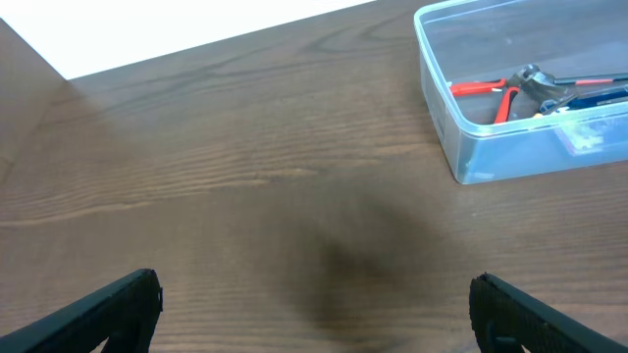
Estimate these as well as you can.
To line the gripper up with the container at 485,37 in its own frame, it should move 0.205 m right and 0.055 m up.
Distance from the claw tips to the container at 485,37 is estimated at 0.408 m.
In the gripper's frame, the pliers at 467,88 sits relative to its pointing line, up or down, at 0.004 m up.
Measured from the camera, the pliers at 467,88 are 0.360 m away.
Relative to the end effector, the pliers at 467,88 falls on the right.
